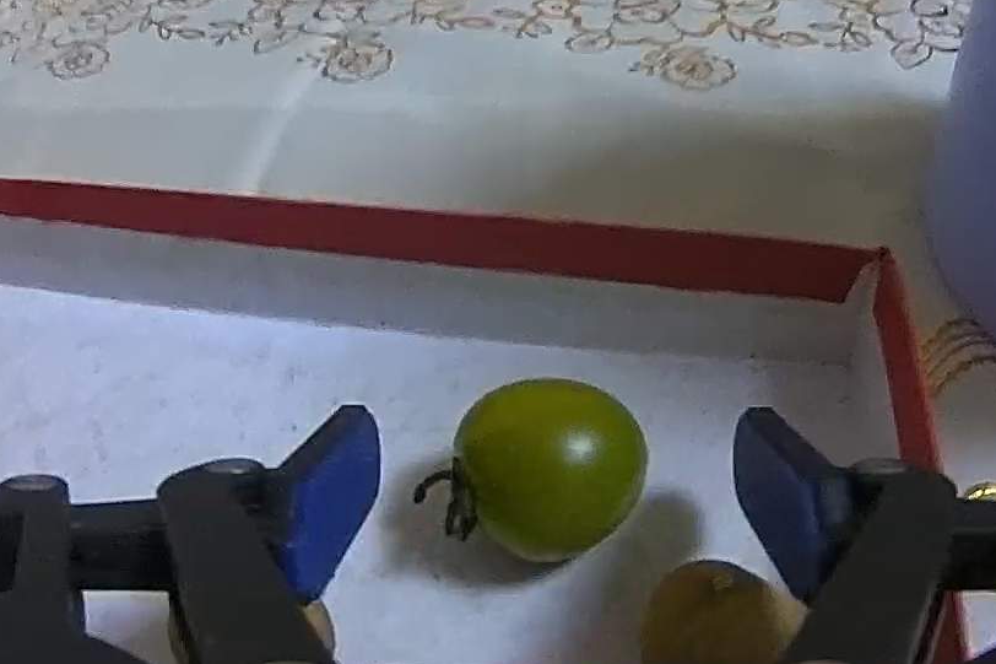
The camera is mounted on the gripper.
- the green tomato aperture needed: 3 centimetres.
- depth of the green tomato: 16 centimetres.
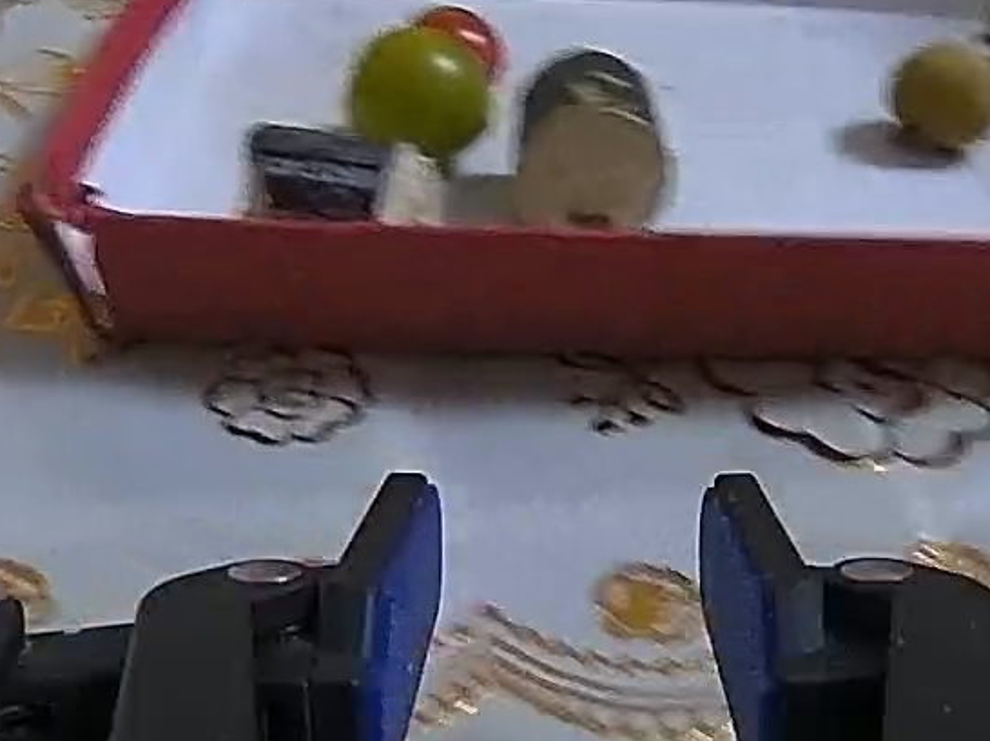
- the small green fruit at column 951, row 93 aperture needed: 3 centimetres.
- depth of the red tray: 25 centimetres.
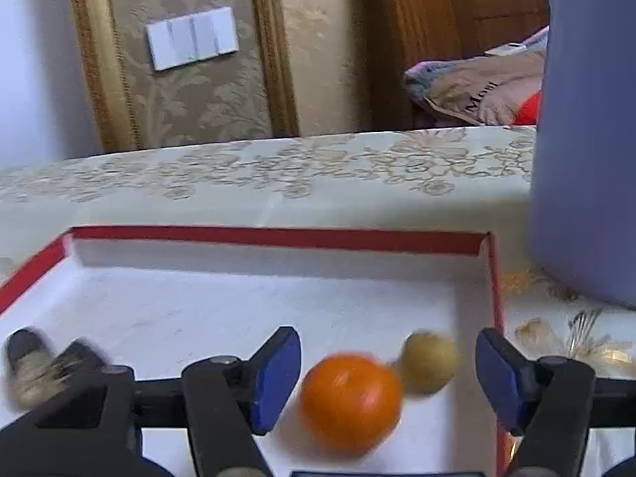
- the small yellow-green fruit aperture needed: 3 centimetres.
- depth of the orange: 19 centimetres.
